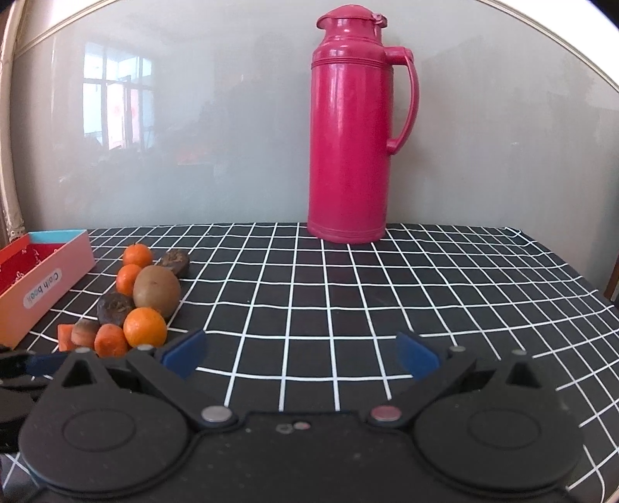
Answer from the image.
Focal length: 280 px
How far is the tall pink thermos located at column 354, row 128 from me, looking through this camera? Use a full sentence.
In this image, the depth of the tall pink thermos located at column 354, row 128 is roughly 37.6 cm.
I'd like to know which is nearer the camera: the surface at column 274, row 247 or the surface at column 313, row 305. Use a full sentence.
Of the surface at column 274, row 247 and the surface at column 313, row 305, the one in front from the camera's view is the surface at column 313, row 305.
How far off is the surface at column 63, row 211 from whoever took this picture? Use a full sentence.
In camera coordinates, the surface at column 63, row 211 has a depth of 52.5 cm.
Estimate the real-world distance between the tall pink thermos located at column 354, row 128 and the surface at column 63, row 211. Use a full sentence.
Measured in 3D, the distance from the tall pink thermos located at column 354, row 128 to the surface at column 63, row 211 is 69.3 cm.
